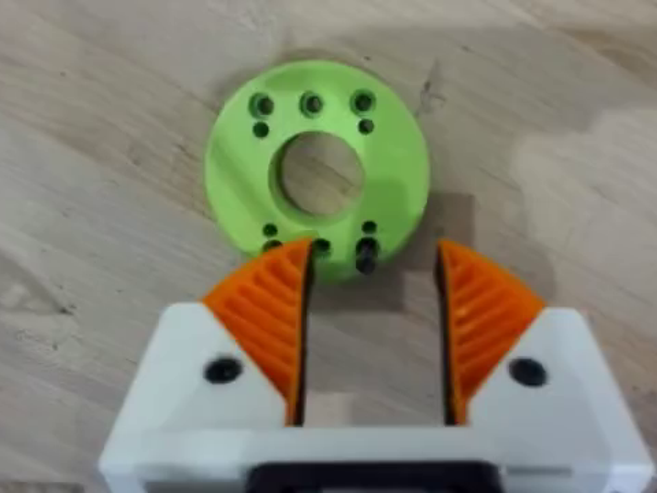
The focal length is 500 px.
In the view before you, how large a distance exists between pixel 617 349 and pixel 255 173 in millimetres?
182

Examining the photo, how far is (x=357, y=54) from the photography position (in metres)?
0.200

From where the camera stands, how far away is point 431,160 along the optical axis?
20.9cm

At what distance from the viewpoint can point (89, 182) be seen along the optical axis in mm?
224

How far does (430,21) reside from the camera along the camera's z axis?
0.194 metres

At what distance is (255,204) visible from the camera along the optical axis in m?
0.202

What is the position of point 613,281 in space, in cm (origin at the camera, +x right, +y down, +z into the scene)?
(12.8, 1.6, 21.6)

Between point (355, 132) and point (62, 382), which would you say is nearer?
point (355, 132)

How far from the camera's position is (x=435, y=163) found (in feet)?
0.687

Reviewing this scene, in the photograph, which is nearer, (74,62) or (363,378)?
(74,62)

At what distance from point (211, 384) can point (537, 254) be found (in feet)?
0.492

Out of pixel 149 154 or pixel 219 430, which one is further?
pixel 149 154

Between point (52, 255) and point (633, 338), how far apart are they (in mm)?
268

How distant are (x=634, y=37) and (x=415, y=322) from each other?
0.148 metres

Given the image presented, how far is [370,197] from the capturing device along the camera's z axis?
19.6 centimetres

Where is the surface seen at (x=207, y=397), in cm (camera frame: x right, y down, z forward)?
(-3.1, 3.9, 13.3)

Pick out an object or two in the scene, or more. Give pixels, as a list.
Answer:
- green ring (316, 173)

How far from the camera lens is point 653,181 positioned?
0.667 ft
